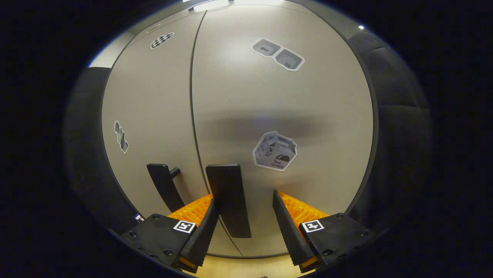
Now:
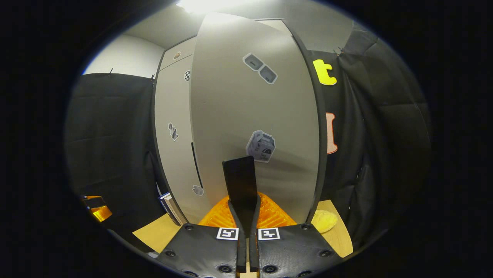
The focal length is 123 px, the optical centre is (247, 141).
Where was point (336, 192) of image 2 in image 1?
hidden
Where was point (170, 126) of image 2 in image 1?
[117, 128]
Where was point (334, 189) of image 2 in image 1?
hidden
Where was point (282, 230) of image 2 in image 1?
on the gripper
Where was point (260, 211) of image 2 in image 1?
on the gripper
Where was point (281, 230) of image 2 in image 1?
on the gripper
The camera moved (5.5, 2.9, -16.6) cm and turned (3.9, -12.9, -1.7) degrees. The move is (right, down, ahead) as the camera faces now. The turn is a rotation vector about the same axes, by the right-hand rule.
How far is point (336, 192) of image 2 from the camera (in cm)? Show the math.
In image 1: hidden, so can't triangulate
Depth ≈ 72.6 cm
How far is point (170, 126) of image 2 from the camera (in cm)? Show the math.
In image 1: (117, 128)
Lens distortion: too large to triangulate
Depth ≈ 32.0 cm
